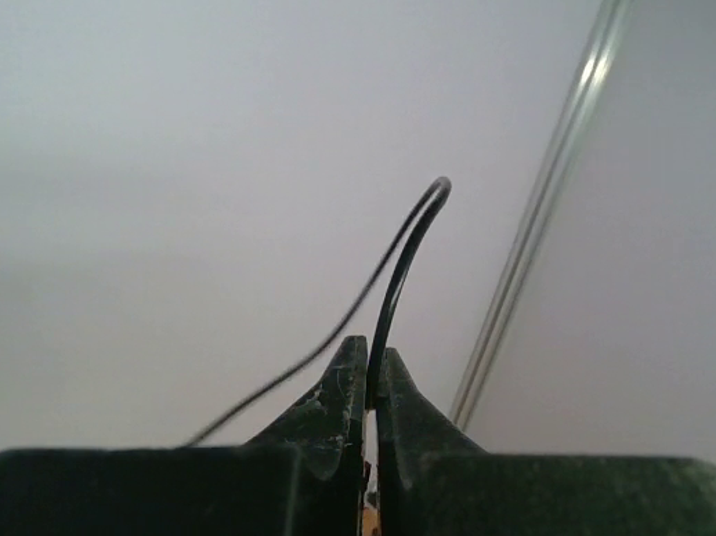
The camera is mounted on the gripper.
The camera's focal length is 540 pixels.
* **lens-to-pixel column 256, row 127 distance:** 535 mm
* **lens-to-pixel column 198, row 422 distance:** 652 mm
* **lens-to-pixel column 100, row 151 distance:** 458 mm
